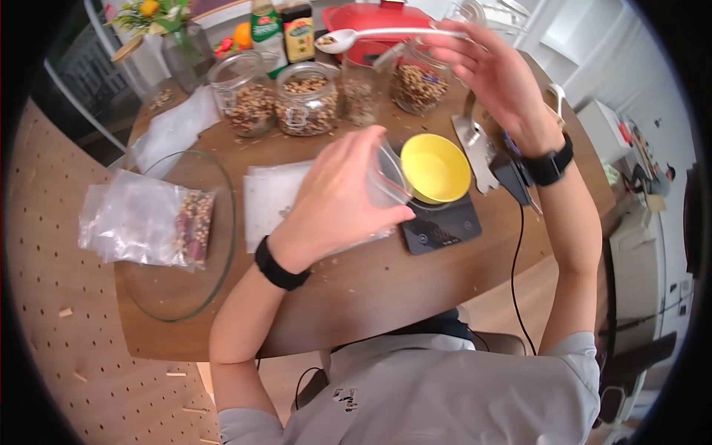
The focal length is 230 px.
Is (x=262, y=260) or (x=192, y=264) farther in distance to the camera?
(x=192, y=264)

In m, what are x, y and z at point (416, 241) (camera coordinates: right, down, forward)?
(0.096, 0.031, 0.347)

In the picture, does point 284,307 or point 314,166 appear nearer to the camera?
point 314,166

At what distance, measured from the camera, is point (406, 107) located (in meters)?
0.423

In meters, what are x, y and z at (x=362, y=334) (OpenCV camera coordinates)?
(0.012, 0.179, 0.332)

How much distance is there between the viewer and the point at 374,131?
8.69 inches

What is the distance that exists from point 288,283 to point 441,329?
1.202ft

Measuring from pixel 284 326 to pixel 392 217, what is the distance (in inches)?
9.74

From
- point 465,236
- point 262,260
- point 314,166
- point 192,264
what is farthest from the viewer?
point 465,236

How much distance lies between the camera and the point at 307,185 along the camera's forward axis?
222 mm

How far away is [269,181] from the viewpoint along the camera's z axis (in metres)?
0.366

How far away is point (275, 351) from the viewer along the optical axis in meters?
0.311

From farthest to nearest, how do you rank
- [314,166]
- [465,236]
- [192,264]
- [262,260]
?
[465,236], [192,264], [314,166], [262,260]

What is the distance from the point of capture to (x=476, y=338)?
0.519 metres

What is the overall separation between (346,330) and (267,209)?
23.1cm

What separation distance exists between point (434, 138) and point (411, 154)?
4.7 cm

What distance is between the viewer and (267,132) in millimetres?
401

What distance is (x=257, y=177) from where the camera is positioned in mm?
358

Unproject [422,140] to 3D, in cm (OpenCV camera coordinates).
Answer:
(10.9, -13.1, 34.0)

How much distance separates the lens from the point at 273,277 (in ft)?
0.672

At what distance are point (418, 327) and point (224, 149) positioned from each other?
54.6 cm

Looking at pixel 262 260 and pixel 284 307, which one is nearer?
pixel 262 260

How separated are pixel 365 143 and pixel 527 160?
0.178 m
